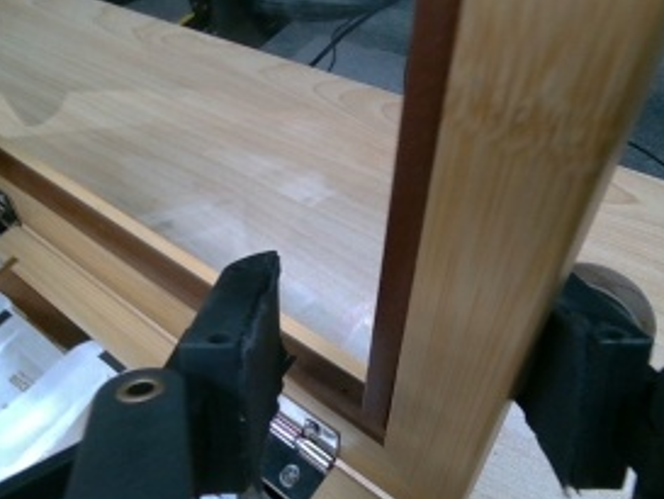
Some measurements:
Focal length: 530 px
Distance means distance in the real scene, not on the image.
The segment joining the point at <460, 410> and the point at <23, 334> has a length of 15.1 cm.
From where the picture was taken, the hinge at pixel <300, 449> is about 12.0 cm away.
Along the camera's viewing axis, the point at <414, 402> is 7.6 cm out.
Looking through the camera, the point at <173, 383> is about 6.8 cm away.
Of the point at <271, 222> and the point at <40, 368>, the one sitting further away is the point at <271, 222>.
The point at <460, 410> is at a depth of 7.1 cm.
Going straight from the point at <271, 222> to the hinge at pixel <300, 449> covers 15.4 cm.
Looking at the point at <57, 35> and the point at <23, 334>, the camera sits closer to the point at <23, 334>.
